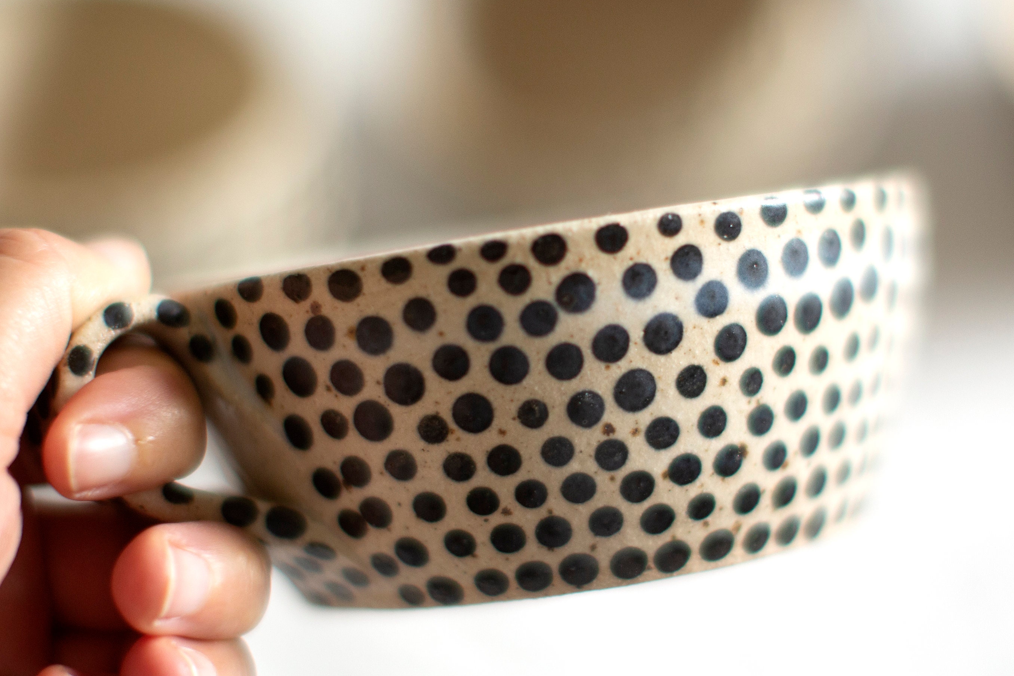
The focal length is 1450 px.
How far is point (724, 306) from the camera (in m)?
0.22
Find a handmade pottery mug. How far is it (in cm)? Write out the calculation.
Position in the image: (549, 396)
Opposite edges: (44, 416), (905, 342)
Apparent size = sqrt((905 - 44)**2 + (416 - 342)**2) = 864 px
Actual size ~ 13.5 cm
Depth = focal length * actual size / apparent size = 1450 * 13.5 / 864 = 22.7 cm
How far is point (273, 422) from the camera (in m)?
0.24
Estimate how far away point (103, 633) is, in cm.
30.2
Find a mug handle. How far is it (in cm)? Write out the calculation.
Position in the image: (171, 492)
Opposite edges: (83, 324), (263, 542)
Apparent size = sqrt((263 - 83)**2 + (542 - 324)**2) = 283 px
Actual size ~ 4.7 cm
Depth = focal length * actual size / apparent size = 1450 * 4.7 / 283 = 24.1 cm
